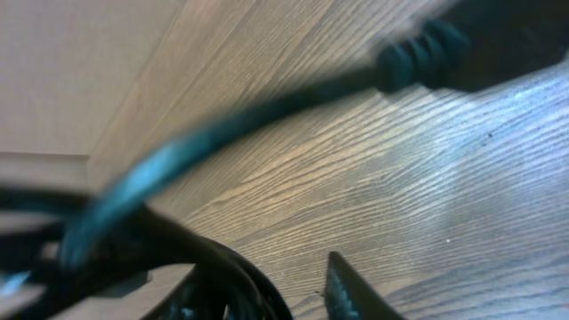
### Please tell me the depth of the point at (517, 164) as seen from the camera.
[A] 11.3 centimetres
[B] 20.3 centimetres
B

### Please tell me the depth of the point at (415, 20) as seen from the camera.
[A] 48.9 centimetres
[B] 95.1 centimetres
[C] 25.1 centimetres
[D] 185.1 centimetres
C

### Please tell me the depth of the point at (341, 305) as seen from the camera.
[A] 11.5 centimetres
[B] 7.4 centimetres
B

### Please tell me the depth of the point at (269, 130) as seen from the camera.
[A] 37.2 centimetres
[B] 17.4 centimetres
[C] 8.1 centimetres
A

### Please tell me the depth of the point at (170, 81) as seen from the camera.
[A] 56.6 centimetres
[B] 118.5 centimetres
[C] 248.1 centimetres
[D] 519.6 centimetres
A

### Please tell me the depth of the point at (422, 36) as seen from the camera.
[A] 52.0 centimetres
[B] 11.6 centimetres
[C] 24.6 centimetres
C

